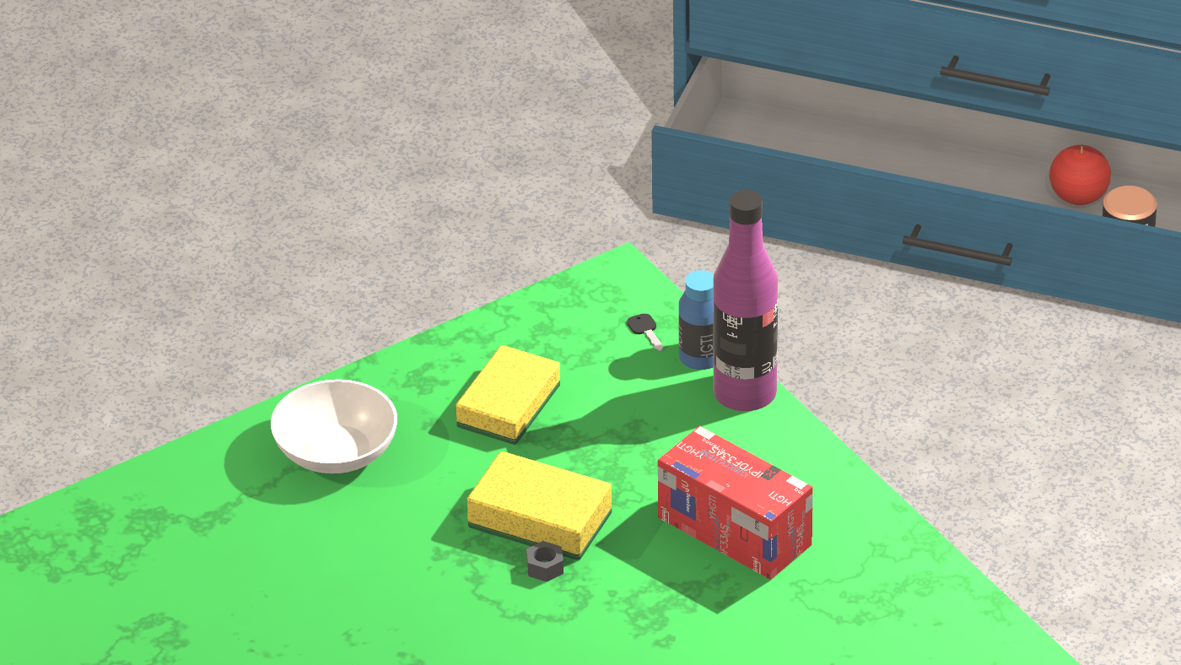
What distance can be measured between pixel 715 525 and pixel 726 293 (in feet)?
0.74

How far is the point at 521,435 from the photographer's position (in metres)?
4.81

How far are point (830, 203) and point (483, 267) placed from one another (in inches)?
17.52

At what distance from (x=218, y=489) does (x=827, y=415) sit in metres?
1.61

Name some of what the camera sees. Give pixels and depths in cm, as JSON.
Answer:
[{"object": "sponge", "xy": [508, 394], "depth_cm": 481.4}, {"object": "key", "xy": [644, 327], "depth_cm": 492.5}]

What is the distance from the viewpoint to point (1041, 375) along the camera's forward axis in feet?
20.66

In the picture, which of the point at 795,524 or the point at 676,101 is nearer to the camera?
the point at 795,524

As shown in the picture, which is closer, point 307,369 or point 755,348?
point 755,348

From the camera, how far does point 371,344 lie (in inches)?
250.37

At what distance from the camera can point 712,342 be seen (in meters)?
4.86

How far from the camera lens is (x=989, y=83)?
20.839 feet

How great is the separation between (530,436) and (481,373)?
0.260 ft

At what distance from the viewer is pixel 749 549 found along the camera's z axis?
183.25 inches

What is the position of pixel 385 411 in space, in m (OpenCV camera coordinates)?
(-0.192, 0.074, 4.804)

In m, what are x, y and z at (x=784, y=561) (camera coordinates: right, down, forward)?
(0.176, 0.208, 4.664)

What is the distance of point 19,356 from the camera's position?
635.3 centimetres

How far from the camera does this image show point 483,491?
4.70m

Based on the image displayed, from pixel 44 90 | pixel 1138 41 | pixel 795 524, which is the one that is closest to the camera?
pixel 795 524
